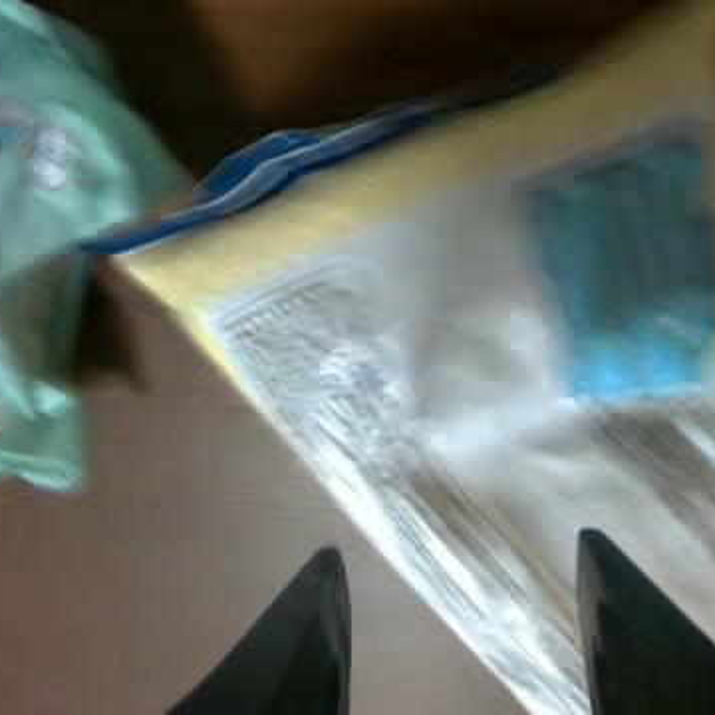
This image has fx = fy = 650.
jaw tips to the snack bag located at [479, 310] forward along the gripper's axis: 59 mm.
Wrist-cam up/down from the tool axis toward the snack bag located at [479, 310]: Up.
fingertips to the mint-green packet located at [2, 157] along approach axis: 57 mm.
required lateral move for the mint-green packet located at [2, 157]: Left.
the mint-green packet located at [2, 157] height off gripper centerline, wrist view: 54 mm up.
the snack bag located at [479, 310] left/right from fingers: 8 mm to the right.
